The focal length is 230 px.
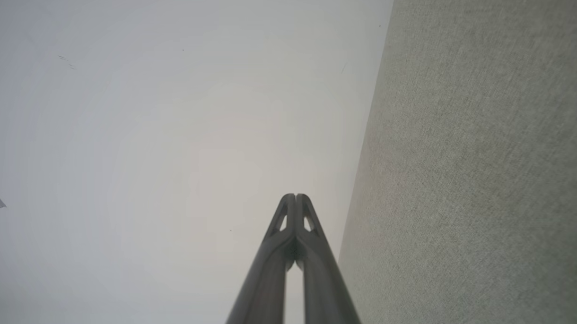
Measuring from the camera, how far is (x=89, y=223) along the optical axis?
624 millimetres

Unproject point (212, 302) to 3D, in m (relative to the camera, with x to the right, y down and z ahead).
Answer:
(-0.260, 0.481, 0.797)

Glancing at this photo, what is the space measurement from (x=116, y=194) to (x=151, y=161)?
0.136m

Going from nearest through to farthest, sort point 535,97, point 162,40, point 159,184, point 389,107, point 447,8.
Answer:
point 535,97
point 447,8
point 389,107
point 162,40
point 159,184

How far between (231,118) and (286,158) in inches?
6.50

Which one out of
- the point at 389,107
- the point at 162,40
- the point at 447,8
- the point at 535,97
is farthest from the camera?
the point at 162,40

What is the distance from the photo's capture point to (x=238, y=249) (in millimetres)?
697

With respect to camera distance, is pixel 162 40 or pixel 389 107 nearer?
pixel 389 107

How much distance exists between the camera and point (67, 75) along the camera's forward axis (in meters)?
0.473

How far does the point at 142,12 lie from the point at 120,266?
693 millimetres

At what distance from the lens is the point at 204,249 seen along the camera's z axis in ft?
2.277

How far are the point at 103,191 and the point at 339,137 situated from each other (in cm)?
61.2

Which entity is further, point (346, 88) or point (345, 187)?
point (345, 187)

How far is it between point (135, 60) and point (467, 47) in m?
0.559

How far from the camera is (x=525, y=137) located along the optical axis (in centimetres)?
11.4

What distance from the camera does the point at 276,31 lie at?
480 millimetres

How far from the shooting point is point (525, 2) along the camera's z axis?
112mm

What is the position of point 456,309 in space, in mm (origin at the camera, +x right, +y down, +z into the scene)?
(122, 107, 162)

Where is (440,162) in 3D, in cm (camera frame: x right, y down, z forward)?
(11.9, 0.0, 17.8)

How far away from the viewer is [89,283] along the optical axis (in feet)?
2.351

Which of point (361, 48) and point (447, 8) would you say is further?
point (361, 48)

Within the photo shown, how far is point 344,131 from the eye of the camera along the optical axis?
579 millimetres
